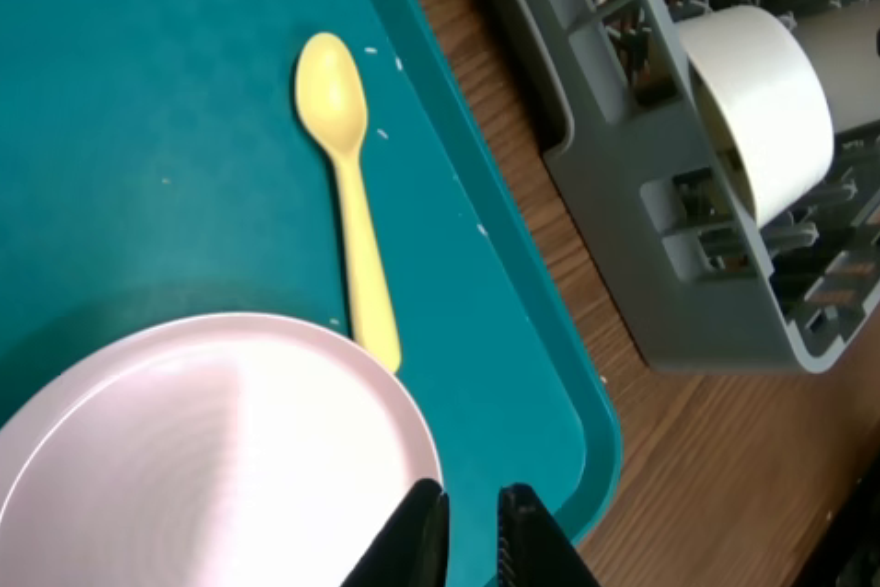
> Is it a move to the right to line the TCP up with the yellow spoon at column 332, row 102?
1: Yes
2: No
2
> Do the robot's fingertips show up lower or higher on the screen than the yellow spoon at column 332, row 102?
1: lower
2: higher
1
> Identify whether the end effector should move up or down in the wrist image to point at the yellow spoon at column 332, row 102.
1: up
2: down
1
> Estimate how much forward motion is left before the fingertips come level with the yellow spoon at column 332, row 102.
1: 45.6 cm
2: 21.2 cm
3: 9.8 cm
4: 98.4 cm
2
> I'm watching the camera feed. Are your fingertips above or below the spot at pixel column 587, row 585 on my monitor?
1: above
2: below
1
